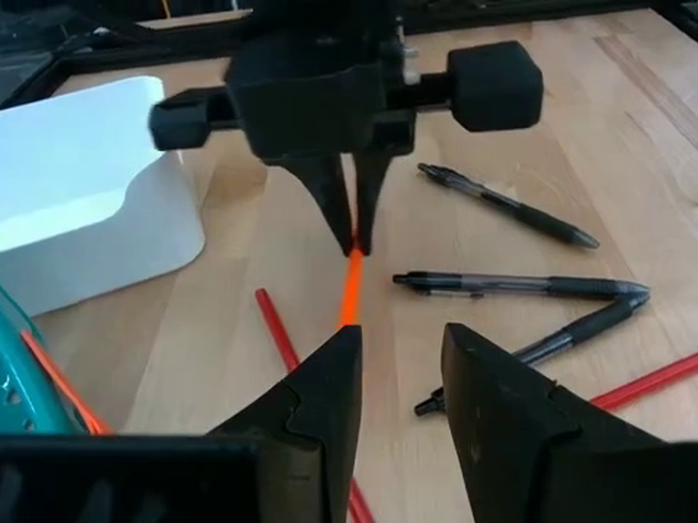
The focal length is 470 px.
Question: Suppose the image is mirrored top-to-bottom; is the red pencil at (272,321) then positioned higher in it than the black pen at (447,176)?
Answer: Yes

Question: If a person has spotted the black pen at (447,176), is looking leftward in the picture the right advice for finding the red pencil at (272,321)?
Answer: Yes

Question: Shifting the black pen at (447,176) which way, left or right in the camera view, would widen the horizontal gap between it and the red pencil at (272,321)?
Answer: Right

